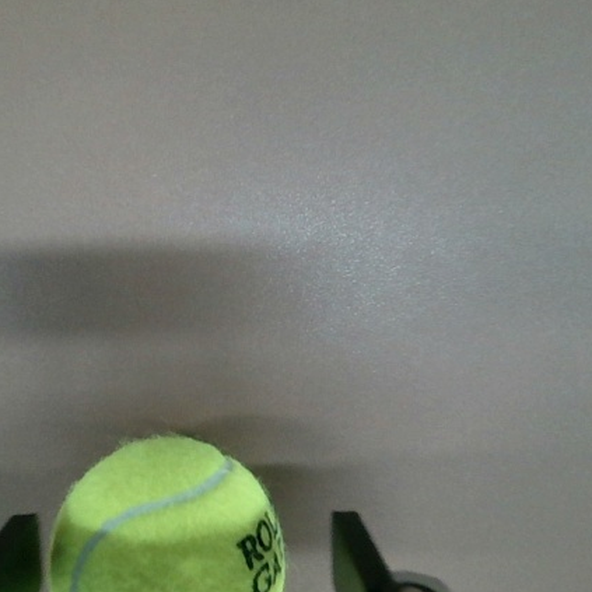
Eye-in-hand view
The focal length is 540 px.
Point to a fuzzy yellow-green tennis ball.

(168, 549)

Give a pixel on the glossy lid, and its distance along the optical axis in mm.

I can't answer that: there isn't a glossy lid in the photo.

